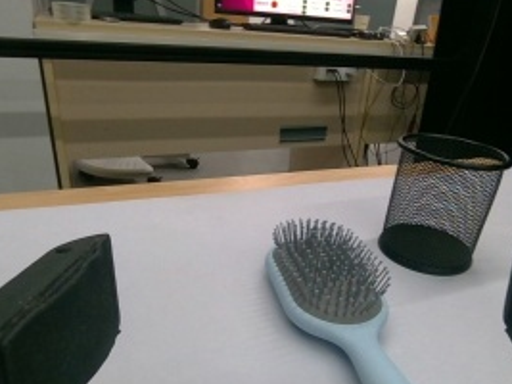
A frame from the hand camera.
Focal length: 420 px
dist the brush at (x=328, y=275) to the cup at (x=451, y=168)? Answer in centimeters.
around 12.4 cm
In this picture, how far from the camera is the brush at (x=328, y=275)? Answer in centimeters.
around 28.8 cm
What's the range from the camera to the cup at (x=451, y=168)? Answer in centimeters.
around 30.9 cm
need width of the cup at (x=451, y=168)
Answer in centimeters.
around 7.4 cm
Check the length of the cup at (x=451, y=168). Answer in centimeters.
around 12.3 cm
